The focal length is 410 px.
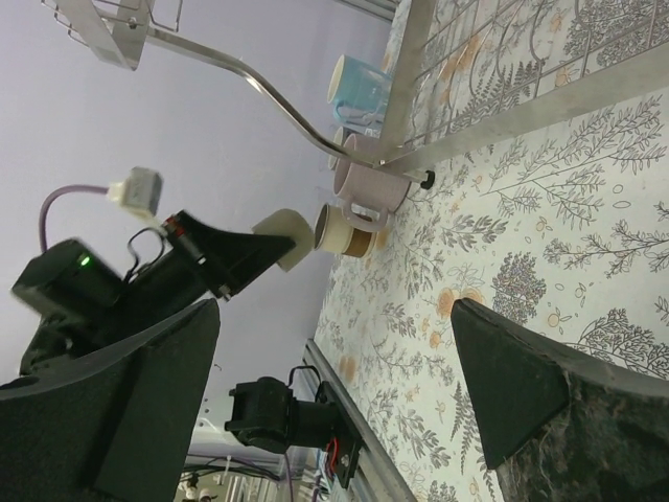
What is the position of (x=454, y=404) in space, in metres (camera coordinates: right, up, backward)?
(0.100, -0.128, -0.352)

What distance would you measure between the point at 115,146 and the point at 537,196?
75.8 cm

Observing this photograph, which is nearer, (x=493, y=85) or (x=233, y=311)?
(x=493, y=85)

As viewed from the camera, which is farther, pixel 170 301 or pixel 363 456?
pixel 363 456

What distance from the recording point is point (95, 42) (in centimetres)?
34.2

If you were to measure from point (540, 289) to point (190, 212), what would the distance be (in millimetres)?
696

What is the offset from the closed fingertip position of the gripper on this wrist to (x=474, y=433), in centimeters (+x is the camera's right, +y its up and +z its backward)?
(10.7, -12.1, -16.9)

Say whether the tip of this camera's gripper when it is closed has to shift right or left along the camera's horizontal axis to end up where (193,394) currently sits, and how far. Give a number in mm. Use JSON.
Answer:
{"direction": "left", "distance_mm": 43}

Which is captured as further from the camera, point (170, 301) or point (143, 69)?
point (143, 69)

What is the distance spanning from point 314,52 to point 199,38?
22.9 centimetres

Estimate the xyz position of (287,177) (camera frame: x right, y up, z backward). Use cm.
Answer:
(-10.5, 16.4, -85.4)

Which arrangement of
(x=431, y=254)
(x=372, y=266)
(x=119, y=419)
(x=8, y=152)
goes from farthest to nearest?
(x=8, y=152) → (x=372, y=266) → (x=431, y=254) → (x=119, y=419)

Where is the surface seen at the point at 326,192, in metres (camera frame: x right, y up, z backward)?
(-0.025, 0.134, -0.876)

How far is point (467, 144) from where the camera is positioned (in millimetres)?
381

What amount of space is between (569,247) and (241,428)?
43.6 centimetres

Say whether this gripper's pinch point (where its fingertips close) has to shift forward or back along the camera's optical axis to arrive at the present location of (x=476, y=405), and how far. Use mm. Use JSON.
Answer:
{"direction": "back", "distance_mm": 24}

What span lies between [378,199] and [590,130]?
303 millimetres

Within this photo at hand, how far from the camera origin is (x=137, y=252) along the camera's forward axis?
0.799 meters

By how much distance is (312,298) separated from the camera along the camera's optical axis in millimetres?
892

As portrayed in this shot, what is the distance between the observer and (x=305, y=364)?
0.868 m

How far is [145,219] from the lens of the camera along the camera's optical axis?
41.0 centimetres

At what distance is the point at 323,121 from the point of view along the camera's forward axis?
2.832 feet

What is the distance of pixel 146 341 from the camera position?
10.0 cm

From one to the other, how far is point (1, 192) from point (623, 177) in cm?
93.2

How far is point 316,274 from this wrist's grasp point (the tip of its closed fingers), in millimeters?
741

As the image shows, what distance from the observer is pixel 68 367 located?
0.274 feet

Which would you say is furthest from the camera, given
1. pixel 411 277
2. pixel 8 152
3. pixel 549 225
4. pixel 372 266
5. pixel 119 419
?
pixel 8 152
